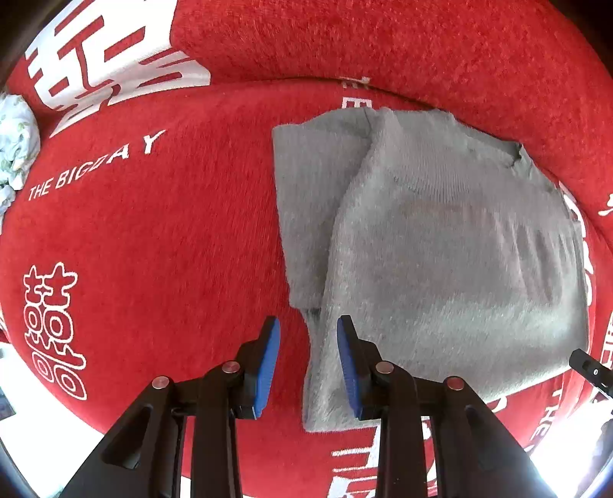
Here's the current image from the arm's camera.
<question>Find the red plush cover. Give the pixel, then the depth in m. If something is missing from the image, reply "absent".</question>
<answer>column 153, row 237, 0.173 m</answer>
<question>Please estimate how far point column 472, row 280 lies from point column 161, row 254. Answer in m.</question>
<answer>0.258</answer>
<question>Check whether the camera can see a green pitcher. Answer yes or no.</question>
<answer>no</answer>
